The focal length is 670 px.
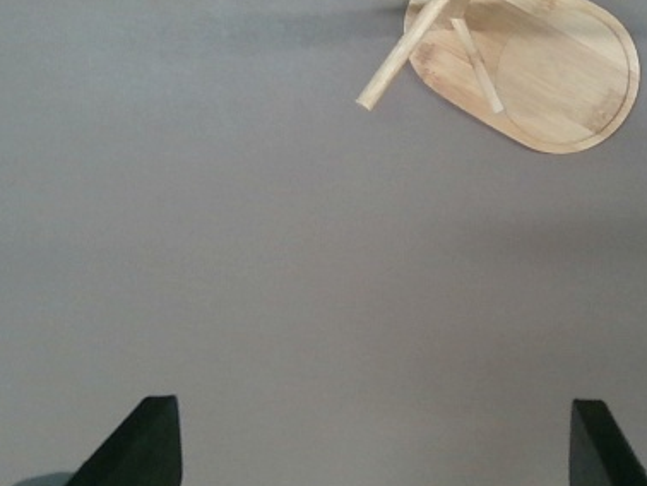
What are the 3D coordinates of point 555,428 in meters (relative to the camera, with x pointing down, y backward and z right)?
(0.184, -0.647, 0.229)

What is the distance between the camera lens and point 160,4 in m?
0.60

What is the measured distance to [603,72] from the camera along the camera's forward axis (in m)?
0.55

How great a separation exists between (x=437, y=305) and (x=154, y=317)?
0.897 ft

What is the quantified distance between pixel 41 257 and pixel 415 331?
14.35 inches

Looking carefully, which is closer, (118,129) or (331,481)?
(118,129)

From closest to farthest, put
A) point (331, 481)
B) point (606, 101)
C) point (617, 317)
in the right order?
point (606, 101), point (617, 317), point (331, 481)

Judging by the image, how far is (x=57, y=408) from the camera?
0.72 metres

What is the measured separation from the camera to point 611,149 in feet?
1.89

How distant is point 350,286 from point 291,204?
96mm

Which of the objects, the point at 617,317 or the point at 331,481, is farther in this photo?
the point at 331,481

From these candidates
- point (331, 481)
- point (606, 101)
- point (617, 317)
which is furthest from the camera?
point (331, 481)

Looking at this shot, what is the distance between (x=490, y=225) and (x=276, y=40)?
259 mm

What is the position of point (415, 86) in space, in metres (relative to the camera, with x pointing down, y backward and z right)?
(-0.142, -0.589, 0.083)

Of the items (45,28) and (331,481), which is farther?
(331,481)

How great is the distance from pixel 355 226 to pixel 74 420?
34.7 cm

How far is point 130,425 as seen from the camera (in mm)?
144

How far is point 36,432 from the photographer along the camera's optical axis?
725 mm

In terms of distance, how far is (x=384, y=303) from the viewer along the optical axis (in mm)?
642

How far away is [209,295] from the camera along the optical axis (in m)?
0.66

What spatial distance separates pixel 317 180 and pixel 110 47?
22.3 cm

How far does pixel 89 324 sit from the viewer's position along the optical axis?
2.260 ft

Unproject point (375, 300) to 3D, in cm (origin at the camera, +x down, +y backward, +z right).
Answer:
(5.4, -64.2, 5.1)
